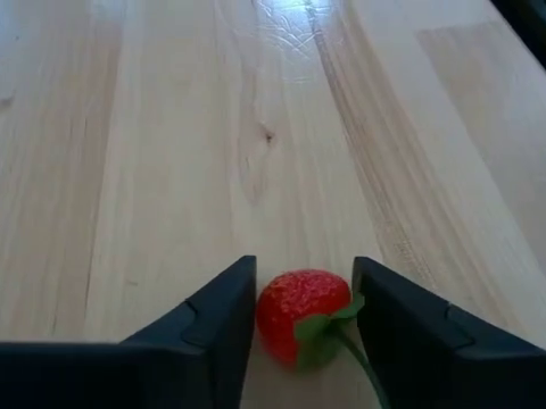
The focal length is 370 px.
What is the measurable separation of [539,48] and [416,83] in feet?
0.21

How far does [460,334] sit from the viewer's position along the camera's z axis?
62mm

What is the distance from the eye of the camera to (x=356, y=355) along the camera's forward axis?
9.8 centimetres

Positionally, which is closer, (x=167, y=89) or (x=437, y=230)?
(x=437, y=230)

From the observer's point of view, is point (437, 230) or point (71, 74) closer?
point (437, 230)

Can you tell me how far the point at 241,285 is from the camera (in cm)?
8.3

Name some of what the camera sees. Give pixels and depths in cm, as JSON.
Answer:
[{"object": "red strawberry", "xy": [294, 318], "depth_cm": 9.2}]

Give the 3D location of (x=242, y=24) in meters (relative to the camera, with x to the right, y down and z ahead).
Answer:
(-0.016, -0.092, 0.189)

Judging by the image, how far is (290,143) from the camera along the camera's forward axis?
0.14 metres

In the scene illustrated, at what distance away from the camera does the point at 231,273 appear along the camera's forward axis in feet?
0.30

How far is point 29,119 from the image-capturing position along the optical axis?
0.16m

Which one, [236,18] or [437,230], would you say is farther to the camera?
[236,18]

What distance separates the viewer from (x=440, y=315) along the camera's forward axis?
0.227 feet

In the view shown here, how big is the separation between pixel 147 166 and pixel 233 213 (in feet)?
0.14

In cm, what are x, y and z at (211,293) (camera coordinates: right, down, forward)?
(-1.3, 1.9, 7.8)

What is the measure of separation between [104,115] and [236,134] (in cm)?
6.0

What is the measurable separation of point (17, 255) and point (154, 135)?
66mm

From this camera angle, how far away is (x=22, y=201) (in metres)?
0.14
